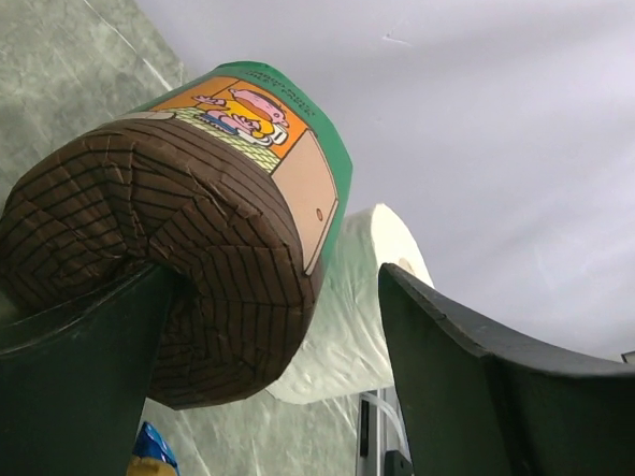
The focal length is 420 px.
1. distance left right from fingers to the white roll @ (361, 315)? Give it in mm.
43 mm right.
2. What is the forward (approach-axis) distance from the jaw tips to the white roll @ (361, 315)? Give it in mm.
Around 21 mm.
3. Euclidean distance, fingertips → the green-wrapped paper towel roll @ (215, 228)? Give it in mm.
Around 40 mm.
